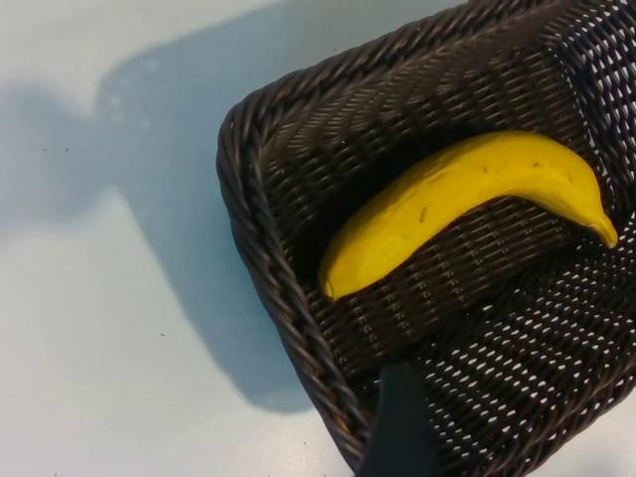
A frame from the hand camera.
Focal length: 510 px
Operator: quick q: pixel column 315, row 203 under 8 centimetres from the cam? Answer yes or no.
Robot: no
Operator: So how far away from us is pixel column 150, row 176 in this picture? [centimetres] A rough figure will do. Say it as you would aloud.
Robot: seventeen centimetres
Operator: At what distance from the camera does pixel column 613, row 62 appear? [centimetres] A rough figure will do. Say it as you would aloud.
Robot: eighteen centimetres
Operator: please estimate depth for pixel column 394, row 194
[centimetres] A rough figure will do. Say it as you would aloud.
Robot: sixteen centimetres
